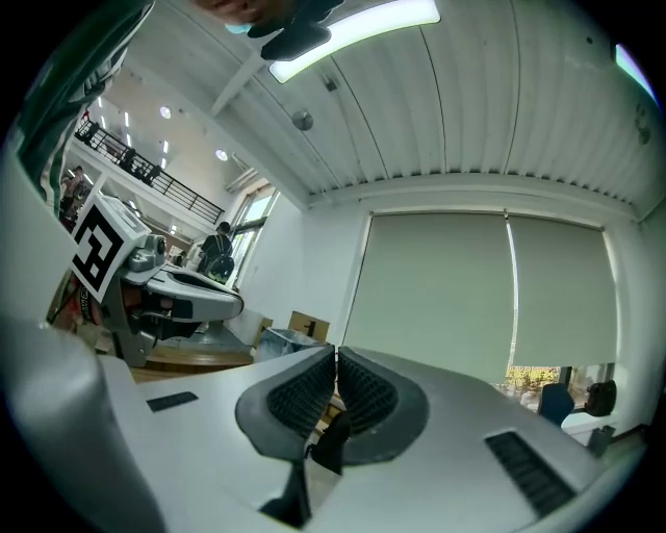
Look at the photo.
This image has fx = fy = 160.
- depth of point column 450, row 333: 1.3 m
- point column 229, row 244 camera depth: 2.1 m
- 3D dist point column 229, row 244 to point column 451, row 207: 3.1 m
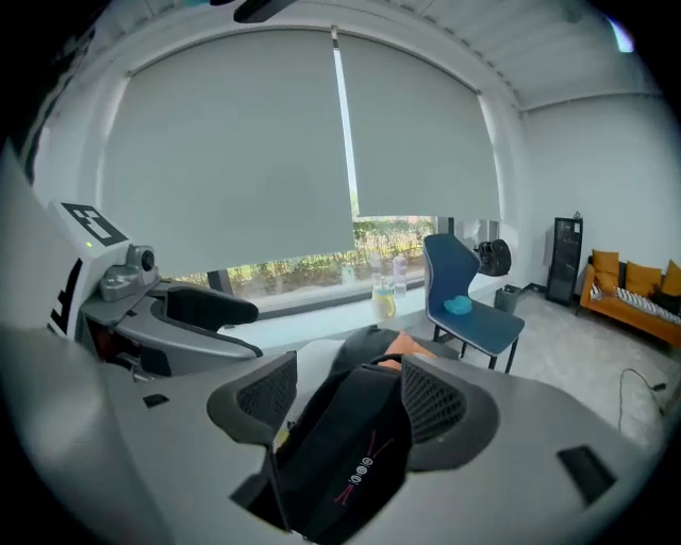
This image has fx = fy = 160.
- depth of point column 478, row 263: 0.9 m
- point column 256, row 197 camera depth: 0.8 m
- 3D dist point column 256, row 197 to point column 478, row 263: 1.4 m
